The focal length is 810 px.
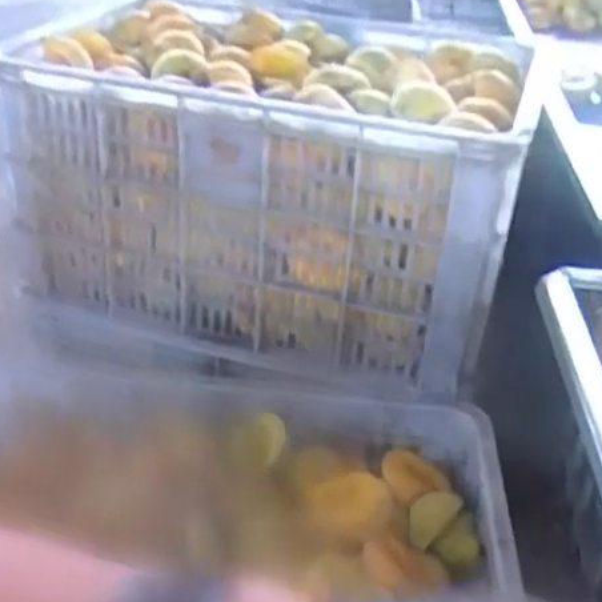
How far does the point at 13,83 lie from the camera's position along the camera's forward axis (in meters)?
0.809

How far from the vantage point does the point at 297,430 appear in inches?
33.89

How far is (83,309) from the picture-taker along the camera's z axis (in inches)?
37.59

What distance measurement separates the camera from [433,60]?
0.974 metres

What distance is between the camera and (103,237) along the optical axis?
0.872 meters

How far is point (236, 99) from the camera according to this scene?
754 millimetres

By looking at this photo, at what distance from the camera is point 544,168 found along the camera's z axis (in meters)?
1.239

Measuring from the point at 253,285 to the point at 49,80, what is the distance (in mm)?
289

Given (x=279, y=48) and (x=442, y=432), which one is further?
(x=279, y=48)

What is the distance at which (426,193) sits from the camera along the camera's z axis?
0.734 metres

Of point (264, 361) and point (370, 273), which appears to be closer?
point (370, 273)

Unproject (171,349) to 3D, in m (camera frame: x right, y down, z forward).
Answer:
(-0.147, 0.055, 0.921)

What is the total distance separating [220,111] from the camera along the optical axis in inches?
29.53

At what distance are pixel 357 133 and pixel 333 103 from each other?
55 millimetres

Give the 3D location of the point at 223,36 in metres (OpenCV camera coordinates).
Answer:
(-0.099, -0.335, 1.023)

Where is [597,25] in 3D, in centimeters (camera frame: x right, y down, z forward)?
(67.1, -62.4, 185.6)

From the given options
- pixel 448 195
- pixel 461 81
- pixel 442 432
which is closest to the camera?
pixel 448 195

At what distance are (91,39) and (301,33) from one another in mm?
261

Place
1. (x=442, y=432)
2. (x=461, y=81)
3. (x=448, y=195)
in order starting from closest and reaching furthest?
(x=448, y=195), (x=442, y=432), (x=461, y=81)

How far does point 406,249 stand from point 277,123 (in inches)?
6.58

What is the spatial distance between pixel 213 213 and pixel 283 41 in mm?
244

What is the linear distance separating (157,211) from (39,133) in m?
0.148

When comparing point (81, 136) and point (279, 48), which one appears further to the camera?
point (279, 48)
